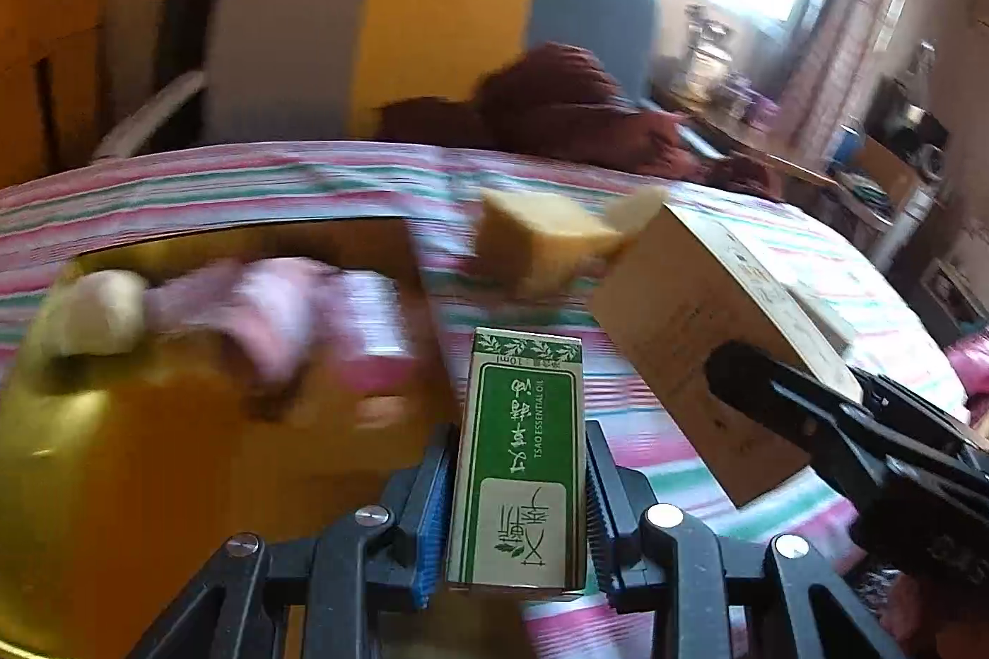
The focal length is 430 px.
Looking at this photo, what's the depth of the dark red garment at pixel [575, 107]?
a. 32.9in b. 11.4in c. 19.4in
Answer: c
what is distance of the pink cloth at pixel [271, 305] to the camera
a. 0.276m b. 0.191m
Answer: b
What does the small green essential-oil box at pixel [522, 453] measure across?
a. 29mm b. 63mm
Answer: a
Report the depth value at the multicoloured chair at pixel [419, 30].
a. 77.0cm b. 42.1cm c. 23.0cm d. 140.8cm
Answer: a
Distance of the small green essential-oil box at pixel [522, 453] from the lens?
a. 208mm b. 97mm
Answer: b
